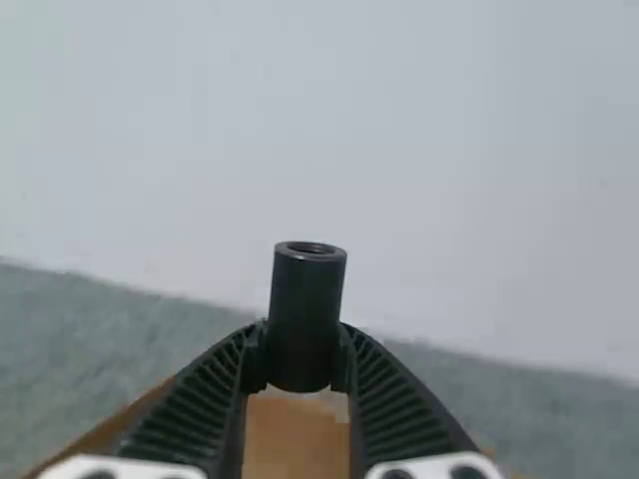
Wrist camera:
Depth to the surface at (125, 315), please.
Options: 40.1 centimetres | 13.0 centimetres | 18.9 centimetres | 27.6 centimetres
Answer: 40.1 centimetres
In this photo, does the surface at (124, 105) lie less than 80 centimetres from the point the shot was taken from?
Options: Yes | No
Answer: Yes
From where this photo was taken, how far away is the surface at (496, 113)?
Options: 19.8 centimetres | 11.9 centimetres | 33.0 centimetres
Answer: 33.0 centimetres
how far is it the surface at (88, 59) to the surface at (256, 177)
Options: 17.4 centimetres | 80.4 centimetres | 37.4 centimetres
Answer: 17.4 centimetres
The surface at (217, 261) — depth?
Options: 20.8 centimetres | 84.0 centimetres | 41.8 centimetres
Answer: 41.8 centimetres
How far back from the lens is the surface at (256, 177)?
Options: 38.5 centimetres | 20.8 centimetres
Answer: 38.5 centimetres
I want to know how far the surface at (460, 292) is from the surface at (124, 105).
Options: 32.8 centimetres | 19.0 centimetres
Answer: 32.8 centimetres
